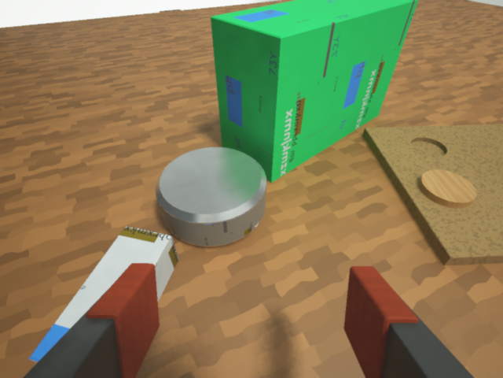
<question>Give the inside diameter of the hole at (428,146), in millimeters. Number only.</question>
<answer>34</answer>
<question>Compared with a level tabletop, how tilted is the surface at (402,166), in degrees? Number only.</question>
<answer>0</answer>
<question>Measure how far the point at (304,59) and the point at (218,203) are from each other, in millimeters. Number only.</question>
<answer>120</answer>
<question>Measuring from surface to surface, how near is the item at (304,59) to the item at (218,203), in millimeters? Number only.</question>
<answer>14</answer>
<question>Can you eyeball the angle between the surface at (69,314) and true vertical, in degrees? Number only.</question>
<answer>90</answer>
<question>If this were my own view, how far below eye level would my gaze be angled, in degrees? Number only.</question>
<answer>44</answer>
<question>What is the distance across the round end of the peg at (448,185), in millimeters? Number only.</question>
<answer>41</answer>
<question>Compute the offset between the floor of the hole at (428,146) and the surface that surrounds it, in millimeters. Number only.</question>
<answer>5</answer>
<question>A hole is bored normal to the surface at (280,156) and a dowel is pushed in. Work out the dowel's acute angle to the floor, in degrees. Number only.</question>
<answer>0</answer>
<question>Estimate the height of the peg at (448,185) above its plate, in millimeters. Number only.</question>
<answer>6</answer>
